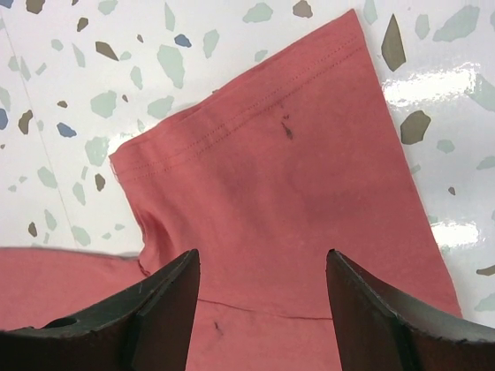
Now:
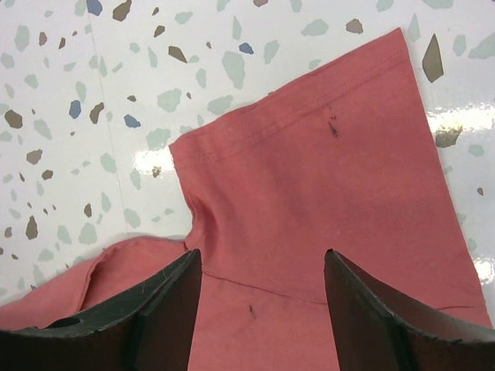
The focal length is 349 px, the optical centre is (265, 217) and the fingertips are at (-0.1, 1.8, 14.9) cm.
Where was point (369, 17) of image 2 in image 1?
out of view
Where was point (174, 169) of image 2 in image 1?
[118, 182]
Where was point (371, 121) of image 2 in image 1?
[329, 119]
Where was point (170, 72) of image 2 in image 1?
[101, 72]
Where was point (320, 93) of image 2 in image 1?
[269, 89]
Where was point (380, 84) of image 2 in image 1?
[335, 76]
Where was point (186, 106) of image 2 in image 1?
[124, 110]
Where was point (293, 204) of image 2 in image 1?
[251, 214]
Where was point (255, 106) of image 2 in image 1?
[198, 107]
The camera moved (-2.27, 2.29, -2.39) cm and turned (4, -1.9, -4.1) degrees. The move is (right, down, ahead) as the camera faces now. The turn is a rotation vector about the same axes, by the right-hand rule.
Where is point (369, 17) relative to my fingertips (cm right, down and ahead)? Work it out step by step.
In image 1: out of view, so can't triangulate
Estimated depth ~ 21.5 cm
Right of the camera ~ 6.5 cm
Down from the camera ~ -12.5 cm
Offset = (right, down, depth) - fingertips = (6.5, -12.5, 21.5) - (-0.1, 1.8, 14.9) = (6.6, -14.3, 6.6) cm
If I closed now, would that point be between the fingertips? no
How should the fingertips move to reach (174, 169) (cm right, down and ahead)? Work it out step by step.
In image 1: (118, 182)
Lens distortion: small
Corrected for the turn = (118, 182) rotated by (-4, 1.9, 4.1) degrees = (134, 197)
Shift in x = 134 - 174 = -40 px
Pixels from centre = 134 - 265 = -131 px
Depth = (focal length * move right - pixels from centre * move ahead) / shift = (349 * (-2.27) - (-131) * (-2.39)) / (-40) = (-792.23 - 313.09) / (-40) = -1105.32 / (-40) = 27.6 cm
Right of the camera = (x - centre x) * depth / focal length = (174 - 265) * 27.6 / 349 = -7.2 cm
Down from the camera = (y - centre y) * depth / focal length = (169 - 217) * 27.6 / 349 = -3.8 cm
Offset = (right, down, depth) - fingertips = (-7.2, -3.8, 27.6) - (-0.1, 1.8, 14.9) = (-7.1, -5.6, 12.7) cm
If I closed now, would that point be between the fingertips? no
